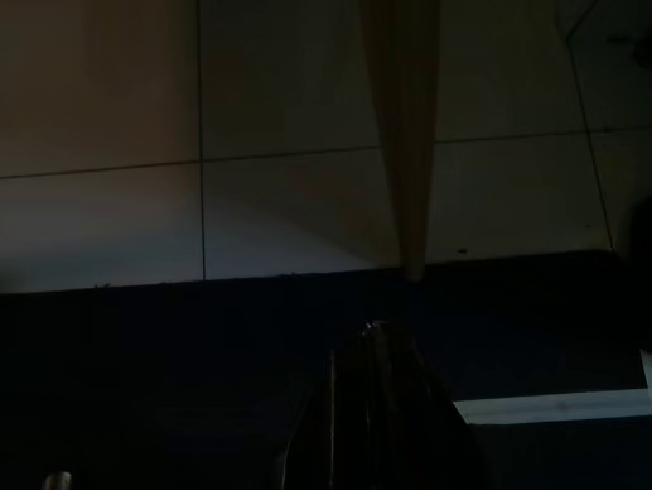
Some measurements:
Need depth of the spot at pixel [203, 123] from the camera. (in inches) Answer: 23.3 in
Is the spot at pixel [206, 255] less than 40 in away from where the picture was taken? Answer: yes
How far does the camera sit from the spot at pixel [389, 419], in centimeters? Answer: 7.9 cm
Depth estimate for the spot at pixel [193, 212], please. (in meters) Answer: 0.553 m
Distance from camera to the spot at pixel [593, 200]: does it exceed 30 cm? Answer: yes
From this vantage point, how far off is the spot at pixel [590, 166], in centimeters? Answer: 54.9 cm
